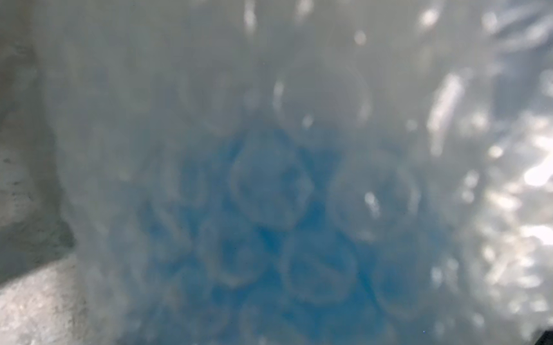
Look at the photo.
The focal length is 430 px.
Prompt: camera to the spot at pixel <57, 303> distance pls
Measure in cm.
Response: 11.9

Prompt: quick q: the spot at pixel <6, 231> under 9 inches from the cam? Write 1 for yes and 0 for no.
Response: 1

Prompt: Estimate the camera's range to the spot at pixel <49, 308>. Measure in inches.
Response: 4.6

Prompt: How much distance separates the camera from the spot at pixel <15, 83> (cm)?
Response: 9.5

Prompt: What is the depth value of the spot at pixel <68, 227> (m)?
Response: 0.113

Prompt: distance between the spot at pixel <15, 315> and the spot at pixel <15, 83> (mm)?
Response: 54

